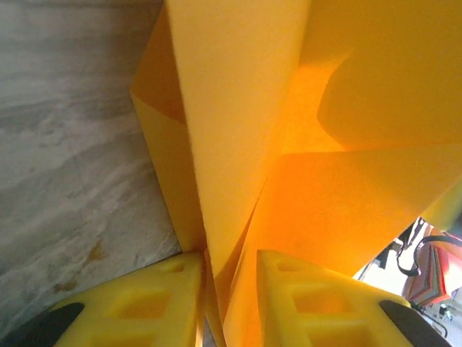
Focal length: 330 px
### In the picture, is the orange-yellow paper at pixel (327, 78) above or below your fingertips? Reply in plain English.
The orange-yellow paper at pixel (327, 78) appears above the fingertips in the picture.

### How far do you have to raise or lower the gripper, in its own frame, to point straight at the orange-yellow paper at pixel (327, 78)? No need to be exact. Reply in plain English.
The gripper should go 5 centimetres up.

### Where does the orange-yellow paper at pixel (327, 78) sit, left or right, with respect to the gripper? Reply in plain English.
I'd say right.

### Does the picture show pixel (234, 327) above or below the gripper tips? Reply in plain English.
In the picture, pixel (234, 327) is below the gripper tips.

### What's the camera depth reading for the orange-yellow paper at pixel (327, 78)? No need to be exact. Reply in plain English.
Its depth is about 9 centimetres.

